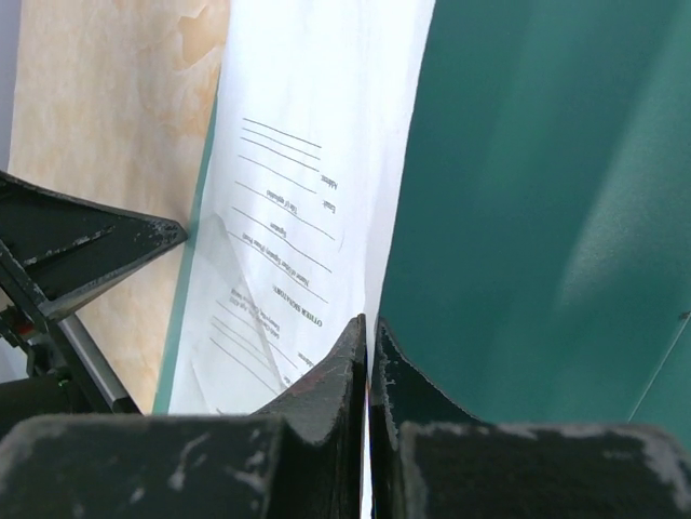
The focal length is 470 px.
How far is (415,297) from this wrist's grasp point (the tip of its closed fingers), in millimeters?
28

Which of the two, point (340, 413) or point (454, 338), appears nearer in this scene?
point (340, 413)

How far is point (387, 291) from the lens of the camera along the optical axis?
0.585 feet

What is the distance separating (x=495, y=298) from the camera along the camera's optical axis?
14.8 centimetres

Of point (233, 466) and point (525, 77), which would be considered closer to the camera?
point (233, 466)

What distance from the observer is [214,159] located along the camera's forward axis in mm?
255

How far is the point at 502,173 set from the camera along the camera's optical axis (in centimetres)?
14.4

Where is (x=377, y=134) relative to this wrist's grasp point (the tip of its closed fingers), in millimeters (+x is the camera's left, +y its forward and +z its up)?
(-4, 27, 68)

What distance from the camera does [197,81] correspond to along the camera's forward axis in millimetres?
264

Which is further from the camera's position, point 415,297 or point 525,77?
point 415,297

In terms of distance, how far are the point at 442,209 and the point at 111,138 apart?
0.278m

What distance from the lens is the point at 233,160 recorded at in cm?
24.2

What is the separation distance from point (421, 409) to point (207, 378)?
21.5 cm

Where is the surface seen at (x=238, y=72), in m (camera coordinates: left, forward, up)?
(0.053, 0.238, 0.093)

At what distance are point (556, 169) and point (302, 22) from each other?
0.431 feet

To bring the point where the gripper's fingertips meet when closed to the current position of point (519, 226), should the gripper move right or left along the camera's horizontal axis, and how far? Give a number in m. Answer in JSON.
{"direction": "right", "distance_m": 0.046}

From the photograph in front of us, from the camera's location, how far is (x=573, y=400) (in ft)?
0.431

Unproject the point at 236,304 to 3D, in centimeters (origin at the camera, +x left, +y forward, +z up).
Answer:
(5.5, 24.5, -2.3)

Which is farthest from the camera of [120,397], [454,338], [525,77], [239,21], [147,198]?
[120,397]

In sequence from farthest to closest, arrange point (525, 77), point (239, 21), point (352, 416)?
point (239, 21)
point (525, 77)
point (352, 416)

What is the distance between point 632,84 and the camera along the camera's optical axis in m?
0.118

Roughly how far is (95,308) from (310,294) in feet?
0.819

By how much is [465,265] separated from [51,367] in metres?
0.400

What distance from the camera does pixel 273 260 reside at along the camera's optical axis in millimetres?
221

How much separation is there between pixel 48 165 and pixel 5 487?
1.583 feet

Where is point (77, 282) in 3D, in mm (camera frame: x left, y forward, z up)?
(129, 234, -11)

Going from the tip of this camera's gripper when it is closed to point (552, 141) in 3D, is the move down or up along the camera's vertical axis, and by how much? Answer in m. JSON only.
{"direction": "up", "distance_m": 0.056}
